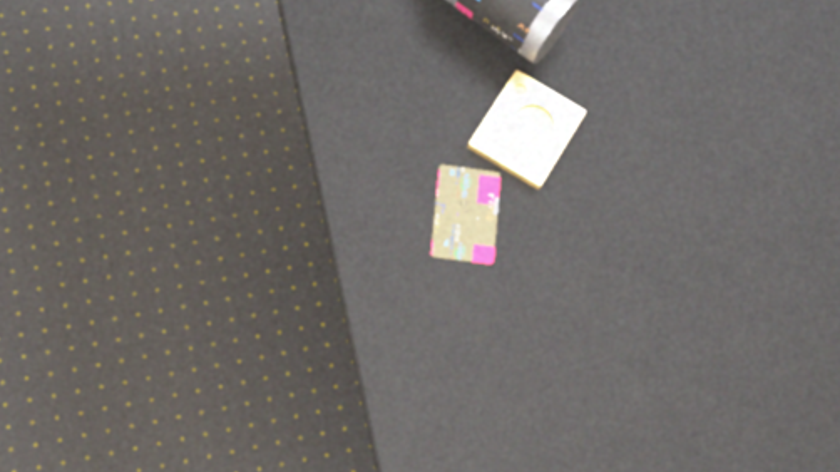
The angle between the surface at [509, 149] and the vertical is 90°.
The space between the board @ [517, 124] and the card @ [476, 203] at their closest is 0.6 cm.
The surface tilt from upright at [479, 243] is 90°.
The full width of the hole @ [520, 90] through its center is 1.2 cm.
